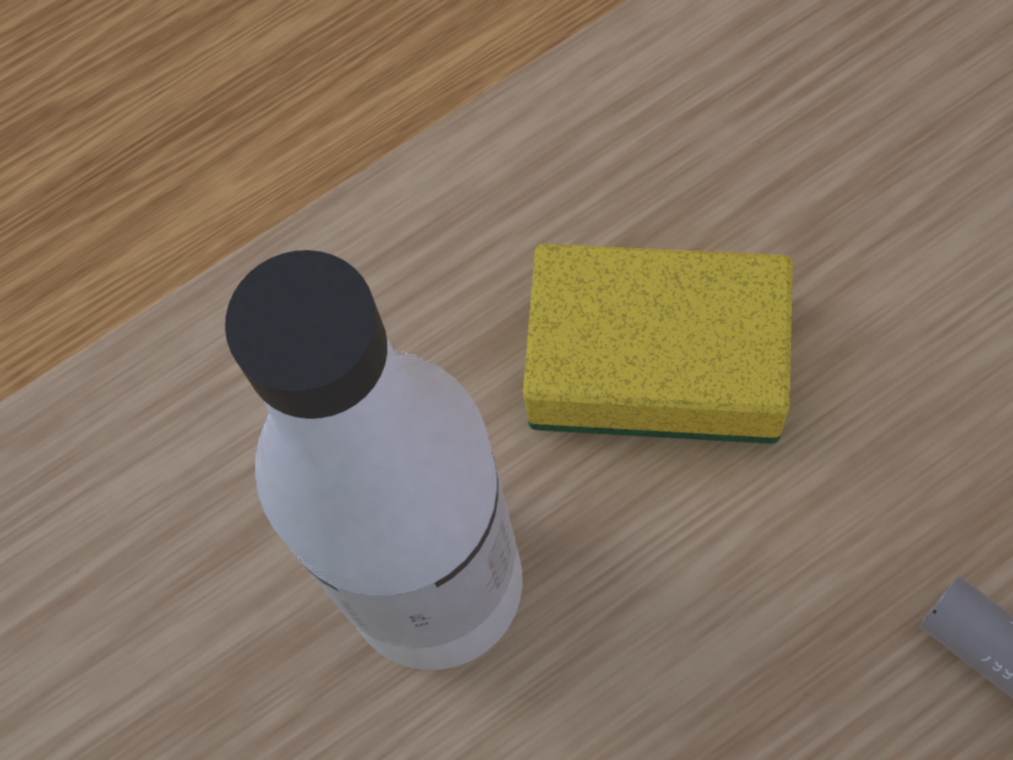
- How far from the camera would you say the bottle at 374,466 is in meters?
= 0.347
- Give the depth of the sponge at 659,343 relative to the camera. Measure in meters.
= 0.506
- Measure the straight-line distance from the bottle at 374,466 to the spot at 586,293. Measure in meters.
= 0.183
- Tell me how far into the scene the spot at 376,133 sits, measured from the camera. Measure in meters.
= 1.269
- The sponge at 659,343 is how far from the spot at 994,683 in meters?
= 0.151
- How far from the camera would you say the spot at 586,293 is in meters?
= 0.514
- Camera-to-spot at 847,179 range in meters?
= 0.560
